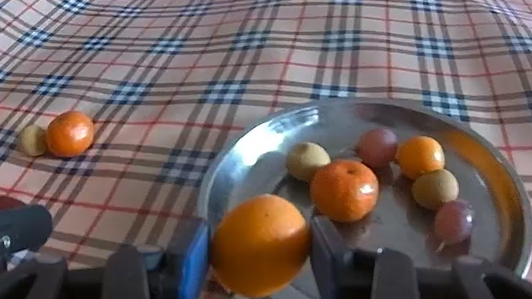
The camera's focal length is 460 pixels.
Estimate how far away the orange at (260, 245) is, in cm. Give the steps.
Actual size ≈ 3.2 cm
Endpoints: (217, 276), (303, 216)
Apparent size = √((303 − 217)² + (276 − 216)²) = 105 px
Depth = focal length × actual size ÷ apparent size = 460 × 3.2 ÷ 105 = 14.0 cm
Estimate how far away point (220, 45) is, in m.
0.51
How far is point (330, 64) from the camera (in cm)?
44.7
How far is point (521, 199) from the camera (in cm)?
26.2
